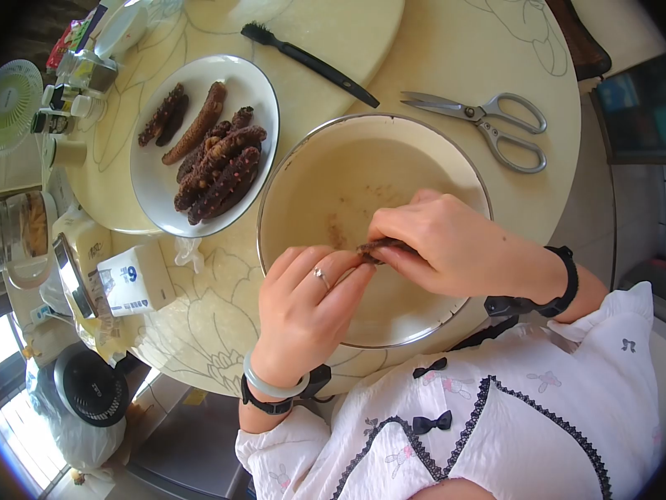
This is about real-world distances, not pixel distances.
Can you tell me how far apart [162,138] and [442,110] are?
1.047 ft

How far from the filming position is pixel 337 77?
20.8cm

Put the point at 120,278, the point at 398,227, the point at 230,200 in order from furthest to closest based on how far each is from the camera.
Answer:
the point at 120,278, the point at 230,200, the point at 398,227

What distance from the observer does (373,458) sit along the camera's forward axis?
0.574 ft

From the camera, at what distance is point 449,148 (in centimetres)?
18.6

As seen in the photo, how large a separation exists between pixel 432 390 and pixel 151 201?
0.354m

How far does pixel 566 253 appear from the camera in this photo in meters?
0.167

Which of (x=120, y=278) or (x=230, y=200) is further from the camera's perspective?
(x=120, y=278)

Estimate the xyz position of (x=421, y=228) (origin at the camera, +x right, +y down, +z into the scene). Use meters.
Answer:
(0.060, -0.014, 0.165)

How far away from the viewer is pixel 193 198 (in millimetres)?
203

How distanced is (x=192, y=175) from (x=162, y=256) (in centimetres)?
18.8

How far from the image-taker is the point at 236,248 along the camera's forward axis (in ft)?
0.993

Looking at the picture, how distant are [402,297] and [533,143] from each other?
0.266 meters

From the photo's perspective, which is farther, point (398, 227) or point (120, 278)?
point (120, 278)

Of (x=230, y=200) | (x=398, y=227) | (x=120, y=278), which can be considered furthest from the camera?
(x=120, y=278)

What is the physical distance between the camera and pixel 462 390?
19.3 cm

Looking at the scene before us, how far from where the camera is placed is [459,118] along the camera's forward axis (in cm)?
24.1

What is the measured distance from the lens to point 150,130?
0.657ft

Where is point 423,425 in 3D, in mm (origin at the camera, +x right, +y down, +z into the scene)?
(81, 159, 180)

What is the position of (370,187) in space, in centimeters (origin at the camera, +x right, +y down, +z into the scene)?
(4.0, -6.6, 26.3)

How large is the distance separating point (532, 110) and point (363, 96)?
23.6 cm

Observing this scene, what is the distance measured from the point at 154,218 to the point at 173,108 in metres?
0.121
